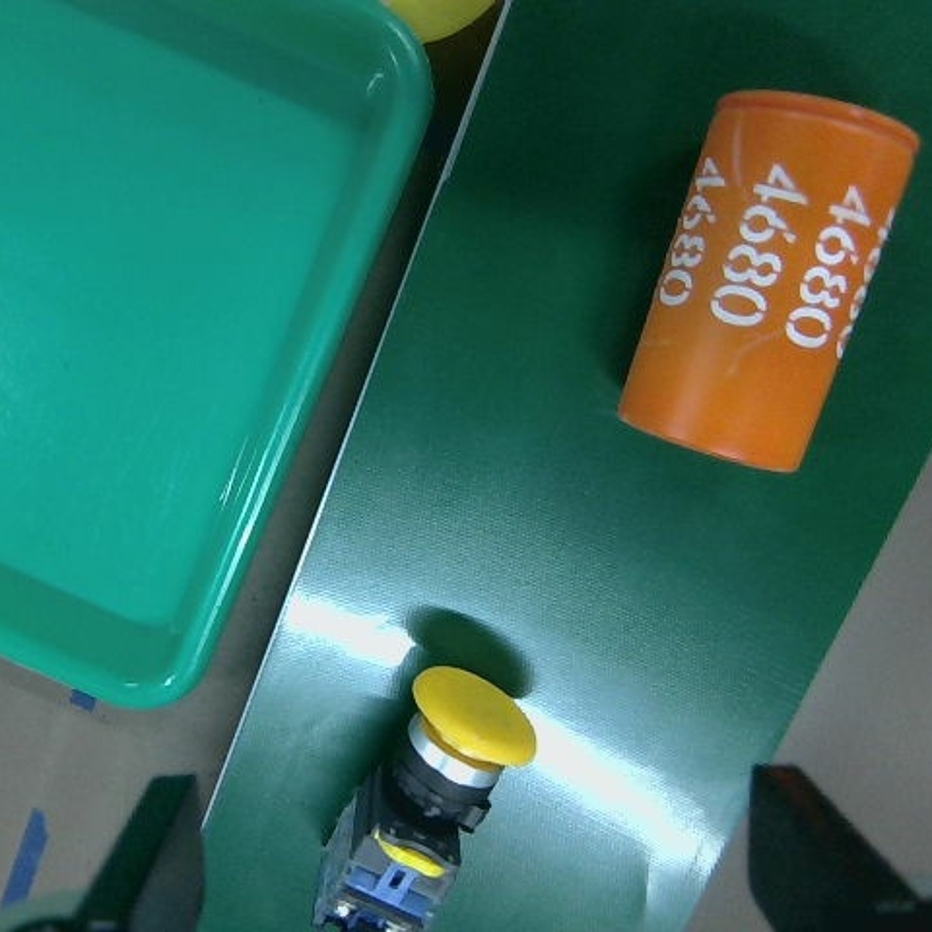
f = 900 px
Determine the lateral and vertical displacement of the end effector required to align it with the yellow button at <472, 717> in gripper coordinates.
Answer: 8 mm right and 22 mm down
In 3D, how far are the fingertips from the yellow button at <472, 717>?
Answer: approximately 93 mm
